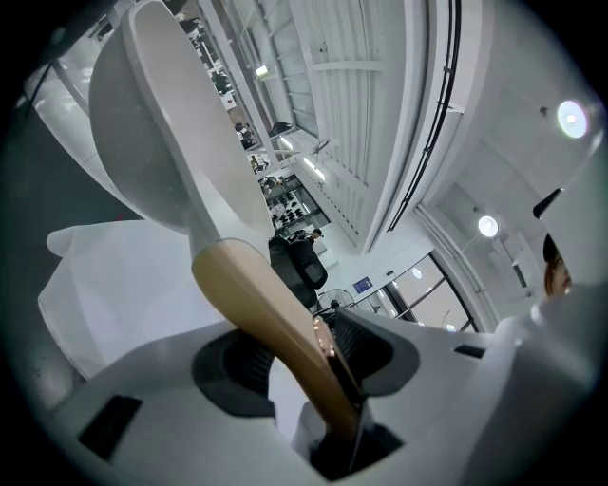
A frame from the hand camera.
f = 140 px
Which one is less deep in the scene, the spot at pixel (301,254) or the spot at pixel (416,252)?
the spot at pixel (301,254)
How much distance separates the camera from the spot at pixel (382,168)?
1.60 meters
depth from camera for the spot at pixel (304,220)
5.17 meters
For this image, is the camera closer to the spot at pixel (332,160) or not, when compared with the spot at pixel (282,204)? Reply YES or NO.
YES
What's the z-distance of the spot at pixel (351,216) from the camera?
3.89 meters
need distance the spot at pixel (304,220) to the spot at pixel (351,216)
1.85 meters
